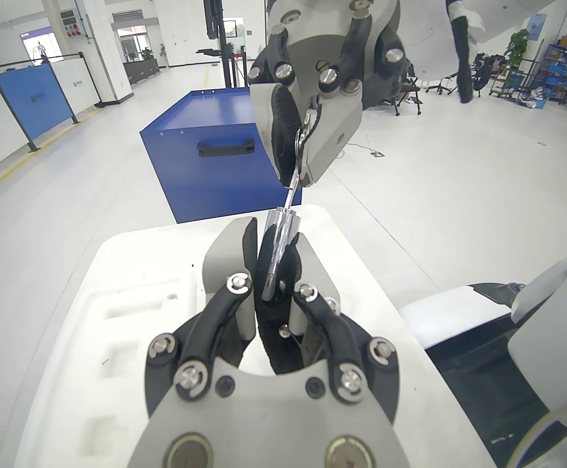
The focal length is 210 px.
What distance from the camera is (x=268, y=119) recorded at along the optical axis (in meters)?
0.11

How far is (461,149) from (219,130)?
322.8cm

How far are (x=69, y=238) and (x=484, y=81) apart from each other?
24.218ft

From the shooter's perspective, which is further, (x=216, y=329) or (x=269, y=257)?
(x=269, y=257)

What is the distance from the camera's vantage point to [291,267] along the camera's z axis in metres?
0.10

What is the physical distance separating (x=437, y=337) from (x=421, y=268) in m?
0.78

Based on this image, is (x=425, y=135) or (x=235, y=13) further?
(x=235, y=13)

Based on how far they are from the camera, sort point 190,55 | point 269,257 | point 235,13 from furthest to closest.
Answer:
point 190,55 → point 235,13 → point 269,257

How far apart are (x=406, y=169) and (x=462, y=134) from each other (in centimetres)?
171.6

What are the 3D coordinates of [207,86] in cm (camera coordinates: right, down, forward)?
(-146.3, -347.3, 471.6)

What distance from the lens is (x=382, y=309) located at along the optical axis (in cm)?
37.3

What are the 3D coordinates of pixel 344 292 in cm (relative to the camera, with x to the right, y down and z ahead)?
(14.0, 10.4, 40.1)

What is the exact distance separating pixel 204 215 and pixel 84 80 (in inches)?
238.58

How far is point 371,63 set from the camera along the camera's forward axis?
0.338 ft

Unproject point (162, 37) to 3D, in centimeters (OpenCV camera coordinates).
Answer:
(-288.3, -531.0, 523.3)

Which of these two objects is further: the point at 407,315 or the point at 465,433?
the point at 407,315

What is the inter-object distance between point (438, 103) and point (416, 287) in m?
5.00

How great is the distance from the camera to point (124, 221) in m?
1.59

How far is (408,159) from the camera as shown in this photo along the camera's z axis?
2.27 meters

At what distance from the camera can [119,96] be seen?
472.3 centimetres

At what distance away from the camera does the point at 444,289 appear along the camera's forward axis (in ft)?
3.64

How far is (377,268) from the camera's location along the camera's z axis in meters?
1.23

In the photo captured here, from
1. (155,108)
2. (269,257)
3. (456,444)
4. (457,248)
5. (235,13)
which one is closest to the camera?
(269,257)
